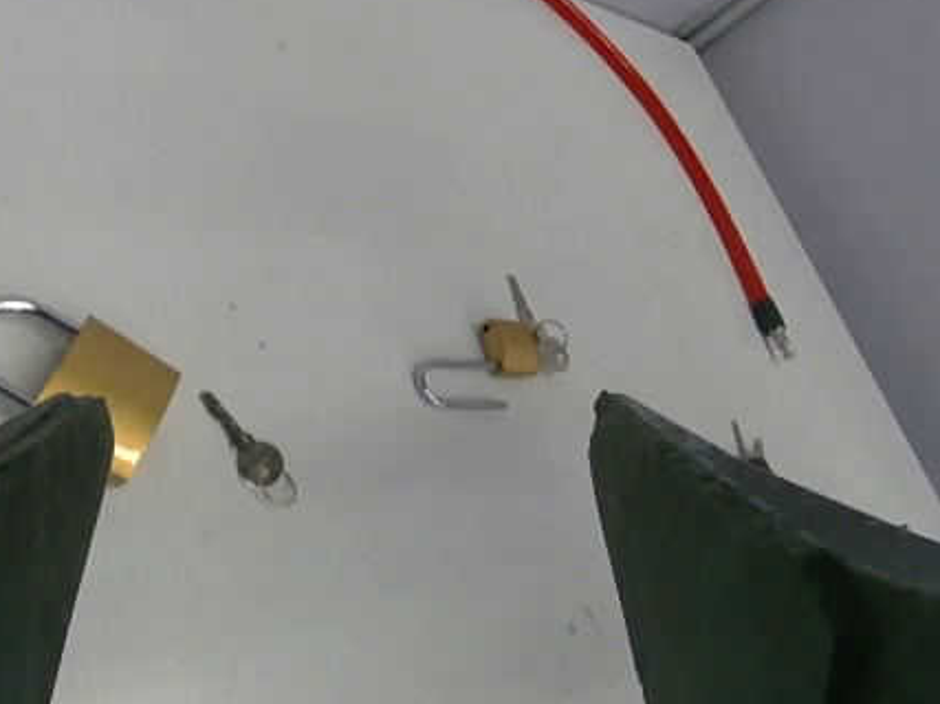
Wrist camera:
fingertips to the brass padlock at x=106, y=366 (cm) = 16.5
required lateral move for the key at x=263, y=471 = left
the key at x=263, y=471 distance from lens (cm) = 33.1
